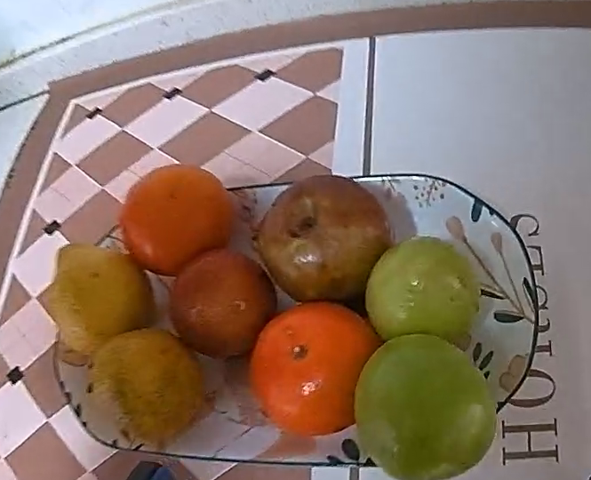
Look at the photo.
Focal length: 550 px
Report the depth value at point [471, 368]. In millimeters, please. 201 millimeters or so.
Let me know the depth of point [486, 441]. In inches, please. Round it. I'd say 8 inches.
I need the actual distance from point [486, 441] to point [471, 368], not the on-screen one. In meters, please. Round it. Close to 0.03 meters.
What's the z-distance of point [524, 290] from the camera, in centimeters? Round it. That's 25 centimeters.
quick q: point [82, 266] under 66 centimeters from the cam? Yes.
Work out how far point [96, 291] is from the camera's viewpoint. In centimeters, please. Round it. About 28 centimeters from the camera.
